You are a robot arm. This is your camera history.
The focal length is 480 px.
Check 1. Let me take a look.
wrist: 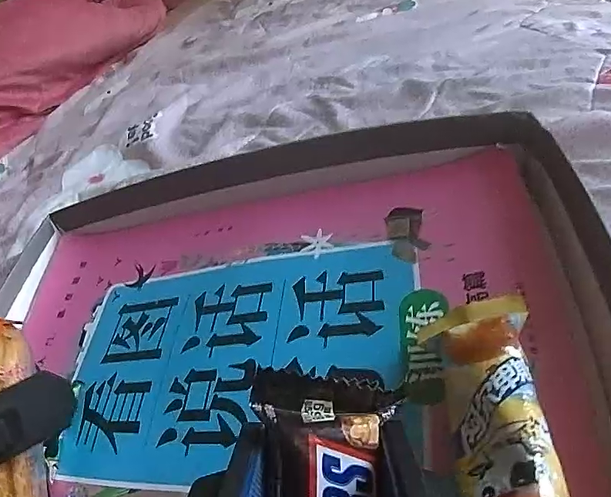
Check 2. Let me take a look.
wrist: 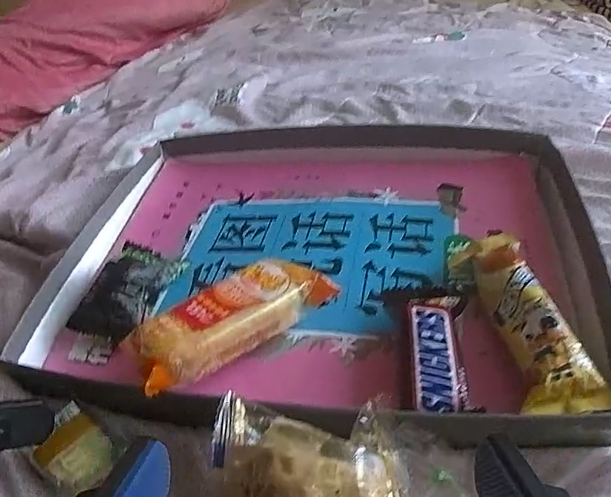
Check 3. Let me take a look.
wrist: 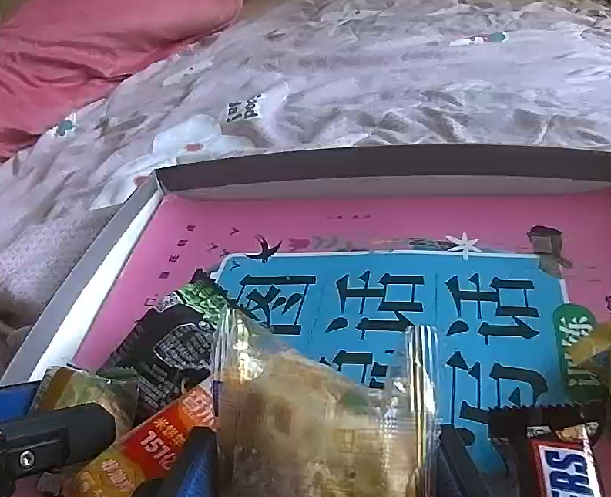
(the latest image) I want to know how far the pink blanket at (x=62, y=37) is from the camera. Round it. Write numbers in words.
Fifty-nine centimetres.
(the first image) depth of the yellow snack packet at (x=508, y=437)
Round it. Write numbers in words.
Ten centimetres.
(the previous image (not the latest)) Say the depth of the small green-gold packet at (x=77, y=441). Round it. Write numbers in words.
Eighteen centimetres.
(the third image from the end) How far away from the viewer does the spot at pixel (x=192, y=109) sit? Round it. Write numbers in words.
Forty-four centimetres.
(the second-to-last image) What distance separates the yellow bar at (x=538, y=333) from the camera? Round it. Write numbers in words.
Eighteen centimetres.
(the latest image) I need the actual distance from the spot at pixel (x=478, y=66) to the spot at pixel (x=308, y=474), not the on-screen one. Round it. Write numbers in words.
Fifty centimetres.
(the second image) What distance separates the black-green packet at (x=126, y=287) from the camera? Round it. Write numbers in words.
Twenty-four centimetres.
